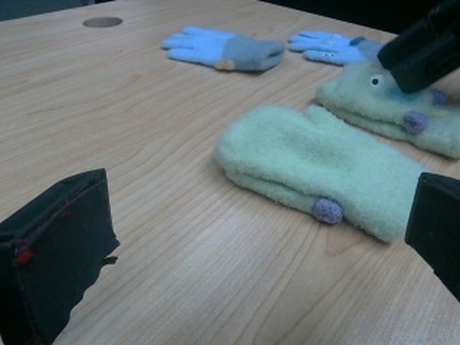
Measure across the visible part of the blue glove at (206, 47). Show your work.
Real size: about 12.8 cm
Opposite edges: (164, 41), (281, 59)
Size in the image = sqrt((281 - 164)^2 + (59 - 41)^2) = 118 px
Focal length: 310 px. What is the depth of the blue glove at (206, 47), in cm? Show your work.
Depth = focal length * real size / size in the image = 310 * 12.8 / 118 = 33.6 cm
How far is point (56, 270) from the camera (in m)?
0.07
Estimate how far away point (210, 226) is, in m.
0.16
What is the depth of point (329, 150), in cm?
18.0
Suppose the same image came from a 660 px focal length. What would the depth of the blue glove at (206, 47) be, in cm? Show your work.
Depth = focal length * real size / size in the image = 660 * 12.8 / 118 = 71.6 cm
